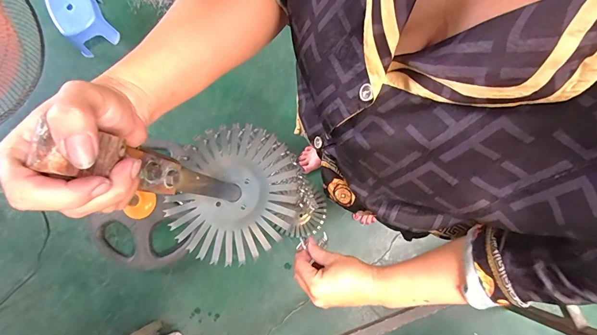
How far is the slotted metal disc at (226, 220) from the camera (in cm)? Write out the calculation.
Opposite edges: (230, 127), (230, 265)
Real span ≈ 21.4 cm
Span in the image = 265 − 127 = 138 px
Focal length ≈ 330 px
Depth = focal length × real span ÷ span in the image = 330 × 21.4 ÷ 138 = 51.2 cm
